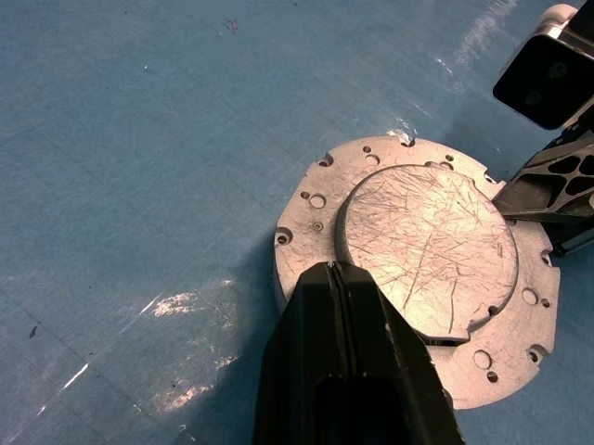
Tell me how far it is between point column 341, row 108 and point column 466, row 390.
[a] 10.3 centimetres
[b] 15.5 centimetres
[c] 23.4 centimetres
[d] 35.1 centimetres
b

please estimate depth for point column 466, row 390
[a] 9.3 centimetres
[b] 5.1 centimetres
a

Find the depth of point column 341, row 108.
[a] 20.3 centimetres
[b] 196.9 centimetres
[c] 92.3 centimetres
[d] 43.3 centimetres
a

Is it the case that point column 445, row 301 is closer to the camera than point column 227, row 323?
[a] No
[b] Yes
b

Please tell me whether point column 477, row 163 or point column 583, row 113 is farther from the camera.
[a] point column 477, row 163
[b] point column 583, row 113
b

Measure point column 227, row 323 to point column 434, row 157, straight line.
[a] 6.4 centimetres
[b] 4.4 centimetres
[c] 3.0 centimetres
[d] 9.5 centimetres
d

